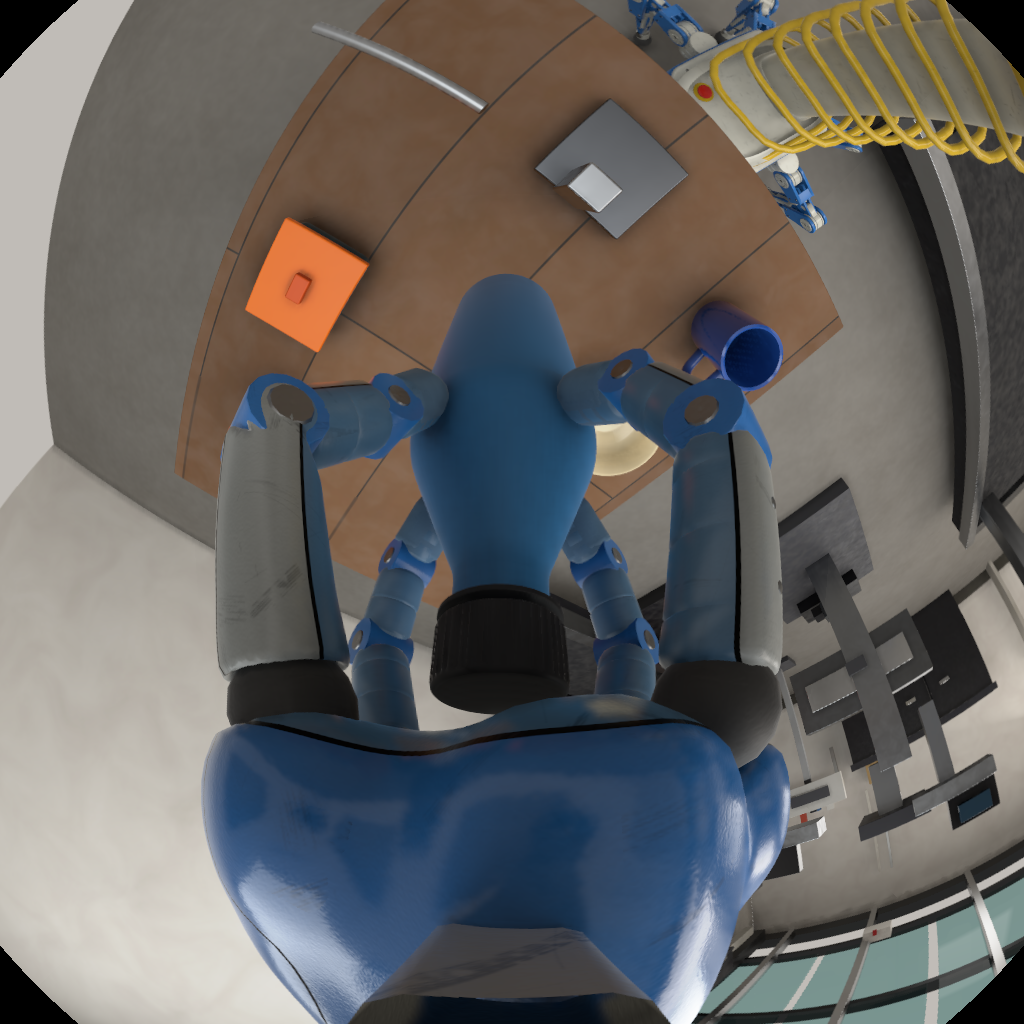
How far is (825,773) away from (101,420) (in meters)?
7.07

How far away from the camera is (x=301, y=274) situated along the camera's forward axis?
294 millimetres

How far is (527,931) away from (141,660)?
2.29 m

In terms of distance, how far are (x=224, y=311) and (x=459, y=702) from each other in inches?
19.40

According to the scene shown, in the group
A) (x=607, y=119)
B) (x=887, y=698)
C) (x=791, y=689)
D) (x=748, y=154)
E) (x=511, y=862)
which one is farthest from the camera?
(x=791, y=689)

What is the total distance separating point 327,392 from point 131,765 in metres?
2.20

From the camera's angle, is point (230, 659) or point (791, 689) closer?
point (230, 659)

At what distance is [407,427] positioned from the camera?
0.10 metres

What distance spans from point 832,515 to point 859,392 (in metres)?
0.66

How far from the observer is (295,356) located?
0.39m

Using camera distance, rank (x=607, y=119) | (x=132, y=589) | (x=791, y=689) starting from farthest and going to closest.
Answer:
(x=791, y=689) → (x=132, y=589) → (x=607, y=119)

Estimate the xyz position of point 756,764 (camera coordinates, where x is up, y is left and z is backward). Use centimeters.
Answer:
(-3.7, -3.6, -4.3)

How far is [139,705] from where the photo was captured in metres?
1.15

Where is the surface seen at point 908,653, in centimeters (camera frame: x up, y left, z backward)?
(-67.7, -189.7, -118.0)

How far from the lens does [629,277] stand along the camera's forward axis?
13.43 inches

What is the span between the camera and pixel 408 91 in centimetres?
20.7

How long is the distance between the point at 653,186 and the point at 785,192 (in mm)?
809

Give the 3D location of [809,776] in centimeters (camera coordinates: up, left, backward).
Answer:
(-225.8, -254.0, -226.0)

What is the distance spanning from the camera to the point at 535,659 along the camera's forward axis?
73 millimetres

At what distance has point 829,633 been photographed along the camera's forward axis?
274.0 cm

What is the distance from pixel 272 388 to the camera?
6.1 cm

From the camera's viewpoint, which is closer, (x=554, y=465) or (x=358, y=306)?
(x=554, y=465)

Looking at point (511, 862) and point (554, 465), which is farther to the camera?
point (554, 465)
